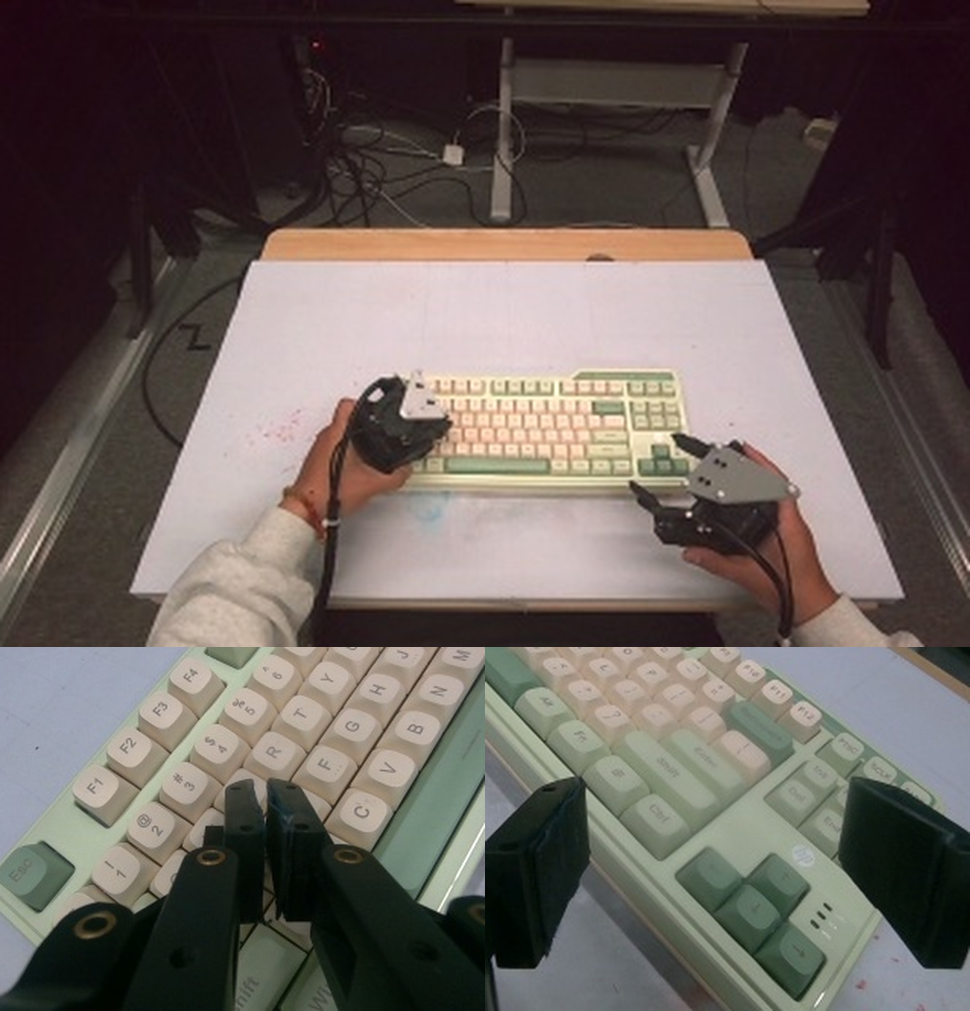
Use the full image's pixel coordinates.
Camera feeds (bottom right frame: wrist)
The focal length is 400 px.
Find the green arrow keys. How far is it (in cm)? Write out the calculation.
Location: (755, 905)
Opposite edges: (730, 899), (768, 936)
Span in the image = √((768 - 730)² + (936 - 899)²) = 53 px
Physical span ≈ 1.7 cm
Distance from the camera = focal length · physical span / span in the image = 400 · 1.7 / 53 = 12.8 cm
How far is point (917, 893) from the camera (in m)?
0.07
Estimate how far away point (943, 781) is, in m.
0.28
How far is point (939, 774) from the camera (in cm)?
28.0
